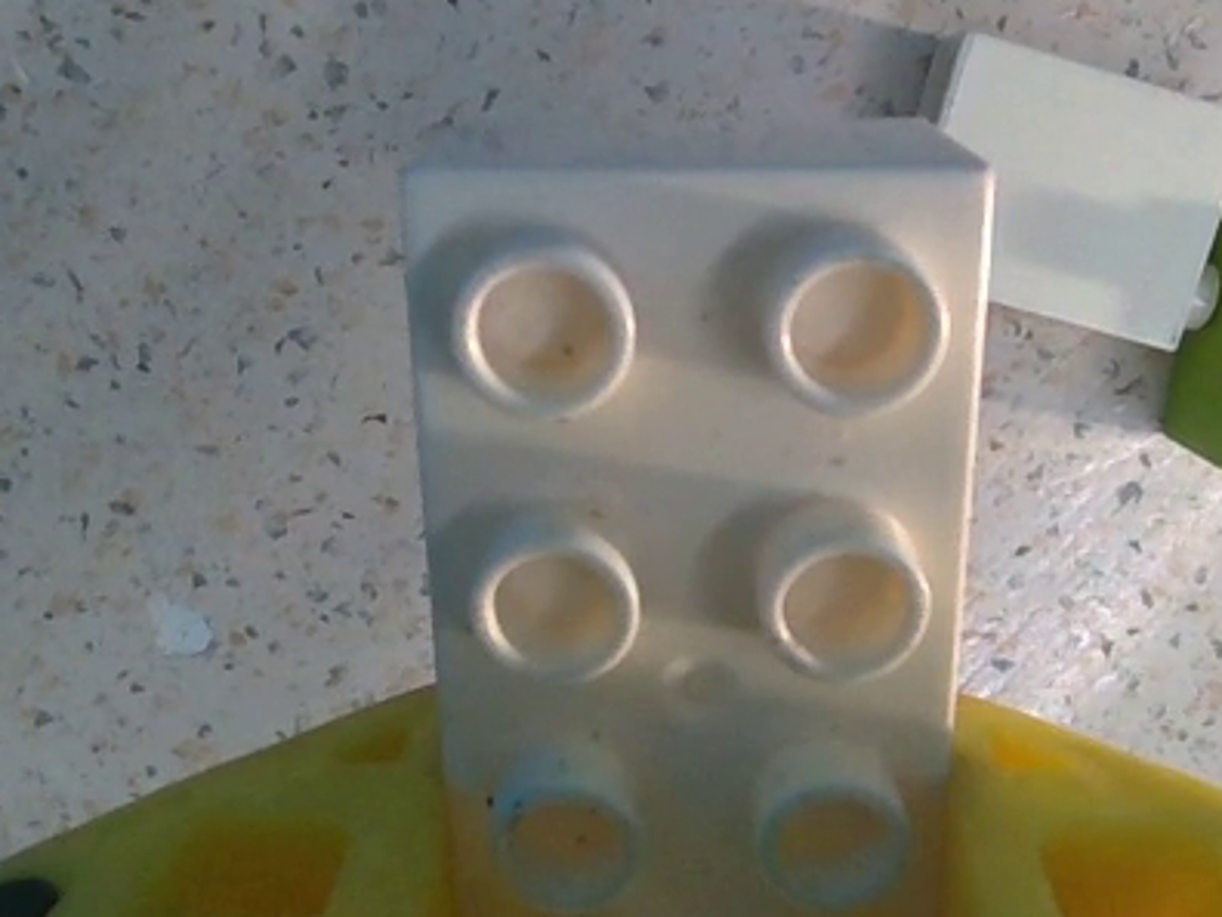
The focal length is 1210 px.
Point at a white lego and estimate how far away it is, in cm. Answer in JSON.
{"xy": [698, 372], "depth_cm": 6.8}
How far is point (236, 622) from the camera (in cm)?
17.3
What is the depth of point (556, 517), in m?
0.070
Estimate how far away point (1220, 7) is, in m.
0.162
